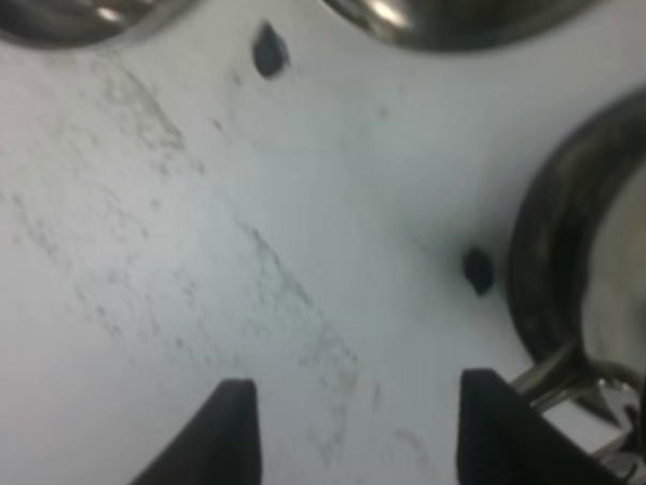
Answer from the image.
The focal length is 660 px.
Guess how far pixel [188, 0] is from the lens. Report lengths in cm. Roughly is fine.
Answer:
18 cm.
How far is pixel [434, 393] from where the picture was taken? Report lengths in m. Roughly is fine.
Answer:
0.19 m.
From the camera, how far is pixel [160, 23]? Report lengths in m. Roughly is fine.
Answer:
0.18 m.
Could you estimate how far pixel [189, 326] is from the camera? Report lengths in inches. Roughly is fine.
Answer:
8 in.
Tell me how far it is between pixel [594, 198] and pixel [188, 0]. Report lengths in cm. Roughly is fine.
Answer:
12 cm.
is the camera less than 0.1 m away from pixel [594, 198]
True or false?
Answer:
False.
